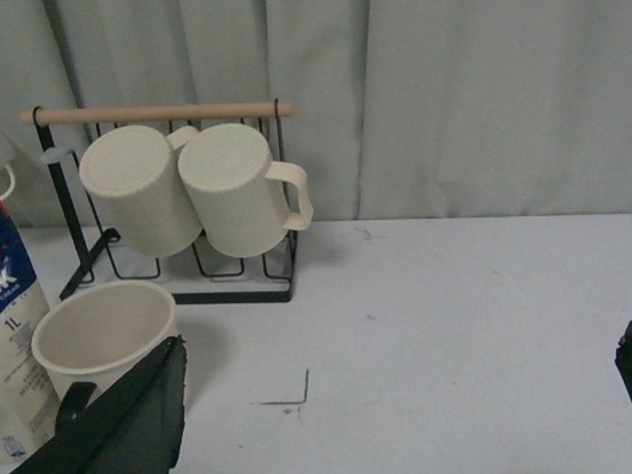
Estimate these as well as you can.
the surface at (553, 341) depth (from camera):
0.46 m
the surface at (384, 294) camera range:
0.52 m
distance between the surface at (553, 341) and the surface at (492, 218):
0.20 m
